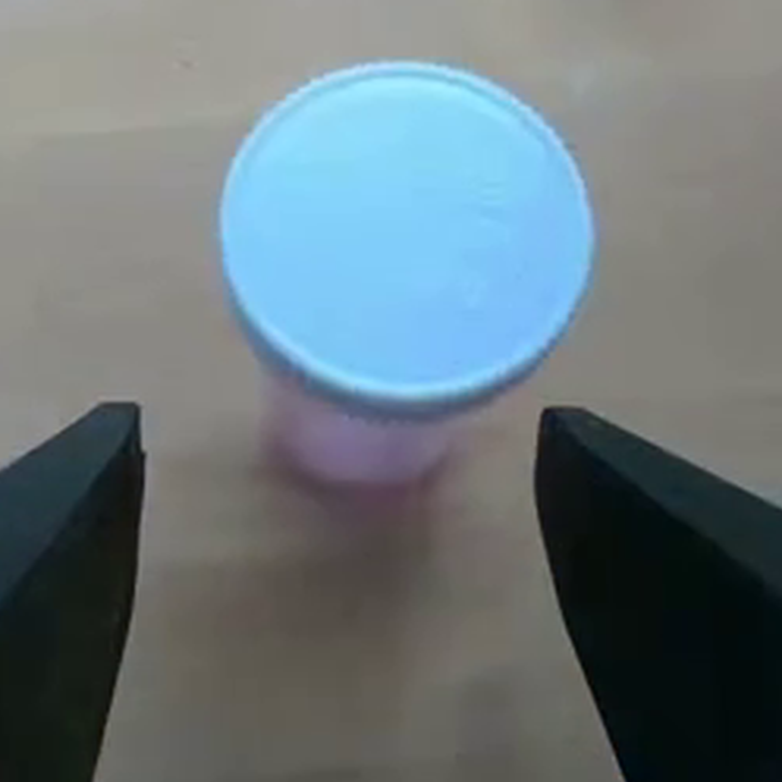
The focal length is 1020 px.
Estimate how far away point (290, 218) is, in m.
0.071
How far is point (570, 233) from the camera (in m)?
0.071
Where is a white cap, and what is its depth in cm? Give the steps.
Pixel: (403, 205)
Endpoints: (221, 238), (595, 238)
Span in pixels = 595 - 221 = 374 px
Actual span: about 2.6 cm
Depth = focal length * actual span / span in pixels = 1020 * 2.6 / 374 = 7.1 cm
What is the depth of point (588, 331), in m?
0.133
